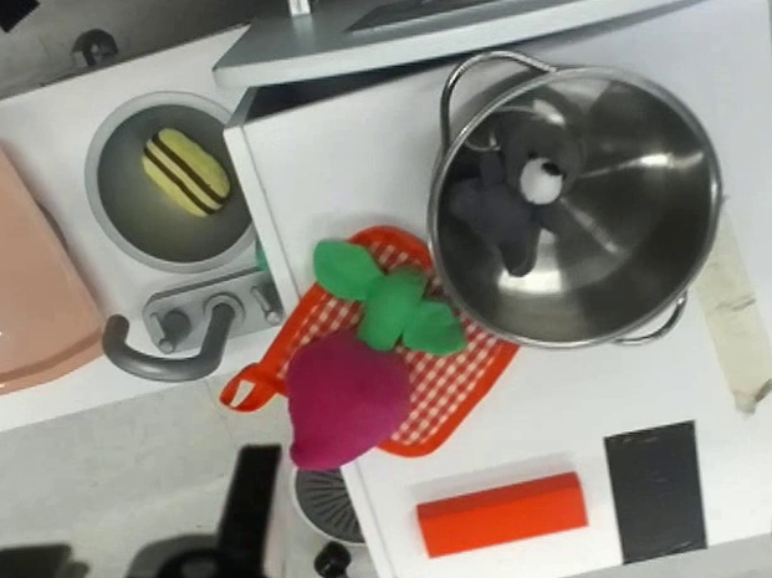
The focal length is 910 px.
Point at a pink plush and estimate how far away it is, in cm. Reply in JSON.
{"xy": [344, 395], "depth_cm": 42.1}
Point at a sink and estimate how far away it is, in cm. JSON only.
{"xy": [133, 211], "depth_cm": 82.2}
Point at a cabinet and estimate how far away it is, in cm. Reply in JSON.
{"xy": [561, 412], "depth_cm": 48.0}
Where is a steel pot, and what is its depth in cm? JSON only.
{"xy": [640, 211], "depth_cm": 40.1}
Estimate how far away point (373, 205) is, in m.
0.431
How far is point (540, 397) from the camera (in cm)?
47.6
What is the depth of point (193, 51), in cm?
75.7
